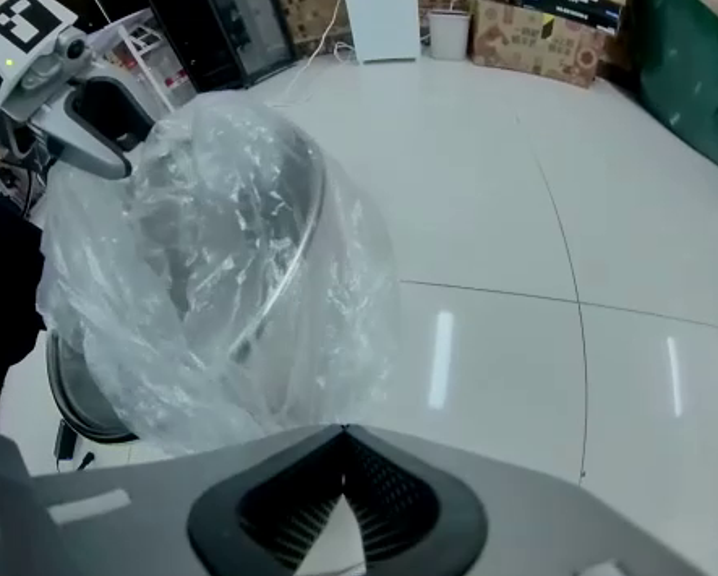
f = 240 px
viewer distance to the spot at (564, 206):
0.440 meters
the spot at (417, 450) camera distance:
0.081 meters
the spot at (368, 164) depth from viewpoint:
0.573 meters
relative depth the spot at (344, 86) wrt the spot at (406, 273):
0.440 meters
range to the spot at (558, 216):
0.431 meters
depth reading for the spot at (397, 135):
0.620 meters
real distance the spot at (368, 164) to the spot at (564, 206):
0.462 meters
